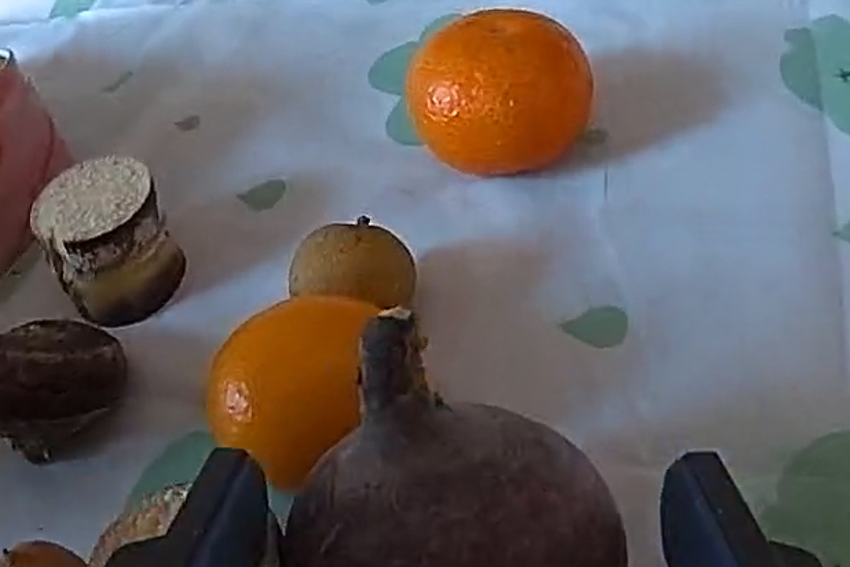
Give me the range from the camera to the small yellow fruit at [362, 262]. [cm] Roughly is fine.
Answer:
17 cm
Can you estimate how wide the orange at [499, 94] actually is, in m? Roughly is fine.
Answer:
0.05 m
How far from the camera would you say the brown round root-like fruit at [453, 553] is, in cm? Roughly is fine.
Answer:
10 cm
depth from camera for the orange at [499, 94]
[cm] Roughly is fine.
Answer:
20 cm
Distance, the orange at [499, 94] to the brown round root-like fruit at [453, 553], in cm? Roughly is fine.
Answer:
12 cm
